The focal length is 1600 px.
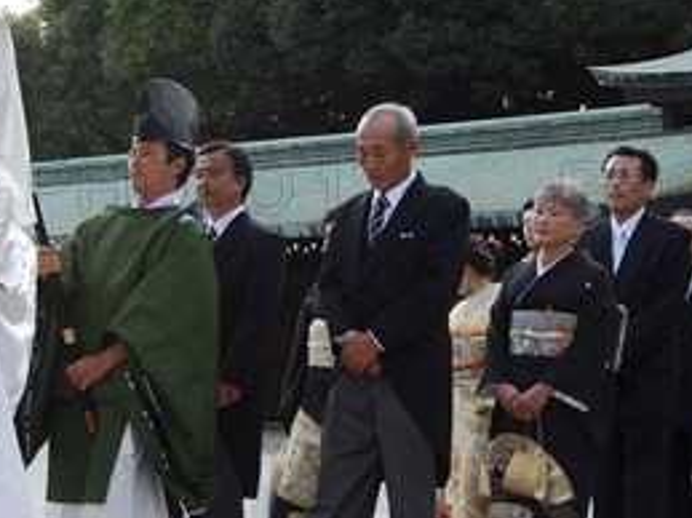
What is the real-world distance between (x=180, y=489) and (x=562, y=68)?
23.9 m

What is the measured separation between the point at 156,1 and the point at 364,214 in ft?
84.4

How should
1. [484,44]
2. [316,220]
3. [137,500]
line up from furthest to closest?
[484,44]
[316,220]
[137,500]

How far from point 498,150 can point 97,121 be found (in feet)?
46.6

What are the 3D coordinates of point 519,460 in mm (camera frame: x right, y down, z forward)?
(646, 751, 5982)

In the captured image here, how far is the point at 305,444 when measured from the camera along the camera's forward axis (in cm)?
652

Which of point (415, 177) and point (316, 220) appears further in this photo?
point (316, 220)

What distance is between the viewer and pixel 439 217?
5.66 metres

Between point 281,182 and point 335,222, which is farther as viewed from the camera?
point 281,182

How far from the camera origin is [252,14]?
29734 mm

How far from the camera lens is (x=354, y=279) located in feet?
18.8

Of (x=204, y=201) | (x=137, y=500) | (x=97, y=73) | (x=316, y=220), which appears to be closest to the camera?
(x=137, y=500)

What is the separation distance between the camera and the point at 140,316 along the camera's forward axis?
213 inches

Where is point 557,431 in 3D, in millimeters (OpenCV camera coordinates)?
(788, 644, 6007)

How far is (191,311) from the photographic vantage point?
5.50 metres

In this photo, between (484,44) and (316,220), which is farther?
(484,44)

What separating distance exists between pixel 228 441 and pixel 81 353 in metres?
0.98

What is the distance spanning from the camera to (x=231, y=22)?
29828 millimetres

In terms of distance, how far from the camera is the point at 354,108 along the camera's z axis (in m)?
31.0

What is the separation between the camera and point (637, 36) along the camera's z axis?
2628 cm

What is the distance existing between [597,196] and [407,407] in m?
12.7

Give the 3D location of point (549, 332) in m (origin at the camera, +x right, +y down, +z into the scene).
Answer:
(0.77, 0.28, 6.07)

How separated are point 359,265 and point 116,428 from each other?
3.46ft
